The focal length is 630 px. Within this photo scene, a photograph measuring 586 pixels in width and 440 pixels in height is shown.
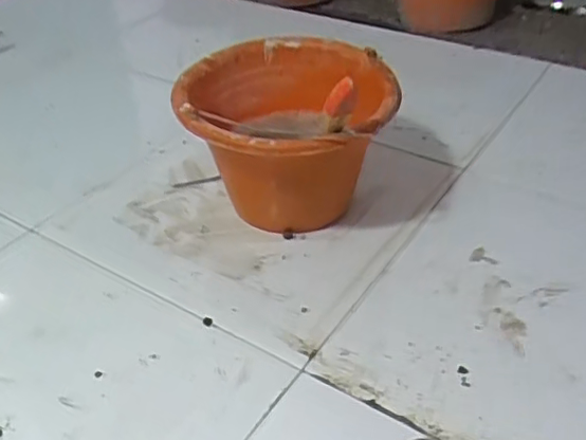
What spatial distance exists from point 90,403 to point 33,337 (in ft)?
0.392

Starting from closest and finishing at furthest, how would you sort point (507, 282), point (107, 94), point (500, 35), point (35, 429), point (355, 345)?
point (35, 429) < point (355, 345) < point (507, 282) < point (107, 94) < point (500, 35)

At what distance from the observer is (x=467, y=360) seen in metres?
0.602

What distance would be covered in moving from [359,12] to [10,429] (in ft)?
5.786

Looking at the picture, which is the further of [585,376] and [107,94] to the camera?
[107,94]

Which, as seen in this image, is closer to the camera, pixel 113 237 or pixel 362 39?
pixel 113 237

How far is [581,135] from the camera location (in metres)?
0.933

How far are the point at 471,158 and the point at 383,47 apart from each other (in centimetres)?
68.5

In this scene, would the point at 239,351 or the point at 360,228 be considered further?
the point at 360,228

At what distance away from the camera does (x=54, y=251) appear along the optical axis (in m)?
0.761

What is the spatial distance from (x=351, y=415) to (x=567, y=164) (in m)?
0.525

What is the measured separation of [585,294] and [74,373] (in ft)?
1.749

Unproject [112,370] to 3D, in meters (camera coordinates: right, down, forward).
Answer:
(-0.175, 0.146, 0.608)

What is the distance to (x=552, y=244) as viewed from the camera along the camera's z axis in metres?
0.740

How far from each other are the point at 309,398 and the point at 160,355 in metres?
0.156

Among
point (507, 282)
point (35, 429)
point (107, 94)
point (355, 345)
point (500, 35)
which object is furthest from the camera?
point (500, 35)

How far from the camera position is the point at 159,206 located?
2.723 feet

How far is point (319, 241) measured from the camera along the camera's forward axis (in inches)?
29.94

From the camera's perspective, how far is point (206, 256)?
739mm

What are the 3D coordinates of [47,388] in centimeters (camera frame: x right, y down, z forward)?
(-23.4, 16.0, 59.6)

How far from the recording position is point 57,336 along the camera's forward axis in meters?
0.648

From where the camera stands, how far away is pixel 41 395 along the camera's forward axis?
590 mm

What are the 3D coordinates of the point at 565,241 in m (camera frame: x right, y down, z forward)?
(0.323, 0.026, 0.743)
